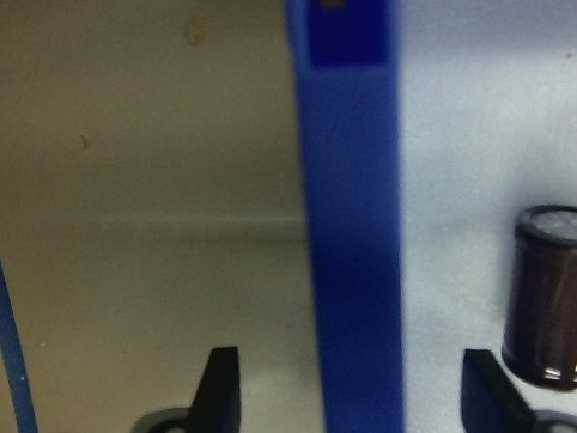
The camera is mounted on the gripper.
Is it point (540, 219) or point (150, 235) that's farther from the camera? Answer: Point (150, 235).
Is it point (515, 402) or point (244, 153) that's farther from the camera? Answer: Point (244, 153).
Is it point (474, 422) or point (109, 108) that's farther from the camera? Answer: Point (109, 108).
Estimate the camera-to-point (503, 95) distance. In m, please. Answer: 0.183 meters.
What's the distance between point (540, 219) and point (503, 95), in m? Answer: 0.043 meters.
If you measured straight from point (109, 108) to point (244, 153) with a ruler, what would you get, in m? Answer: 0.051 meters.
